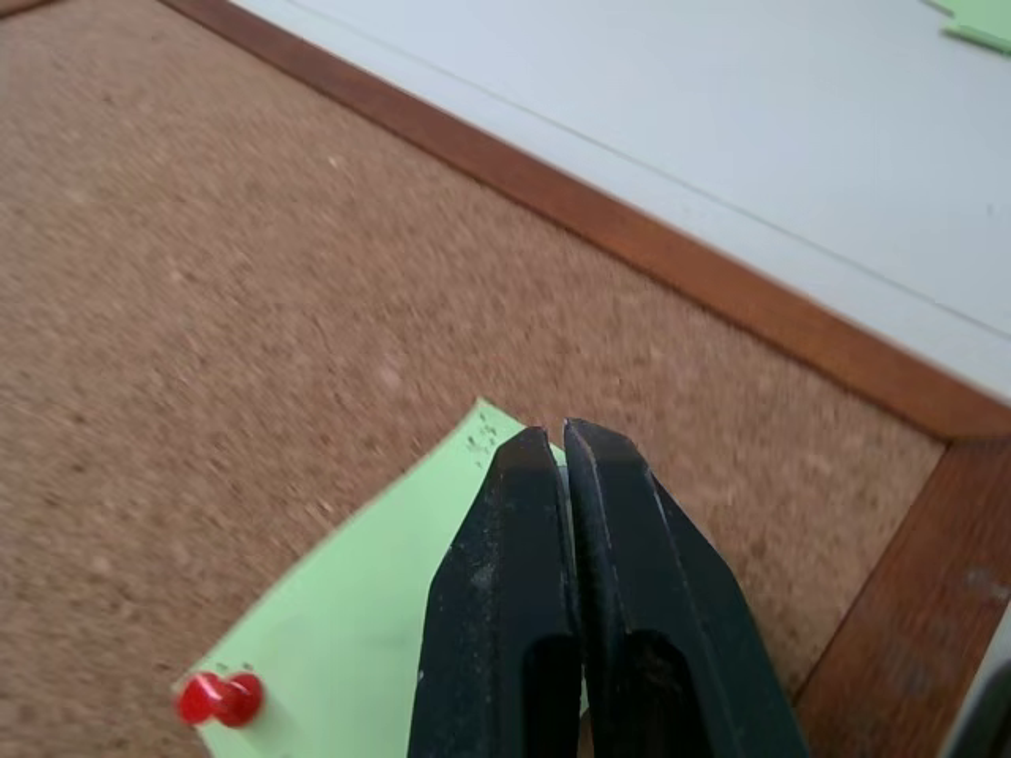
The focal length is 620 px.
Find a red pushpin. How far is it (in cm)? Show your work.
Location: (218, 698)
Opposite edges: (179, 698), (263, 701)
Size in the image = √((263 - 179)² + (701 - 698)²) = 84 px
Actual size ≈ 1.3 cm
Depth = focal length · actual size / size in the image = 620 · 1.3 / 84 = 9.6 cm
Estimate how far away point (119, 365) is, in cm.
14.0
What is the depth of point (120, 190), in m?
0.181
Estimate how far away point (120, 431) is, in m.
0.129
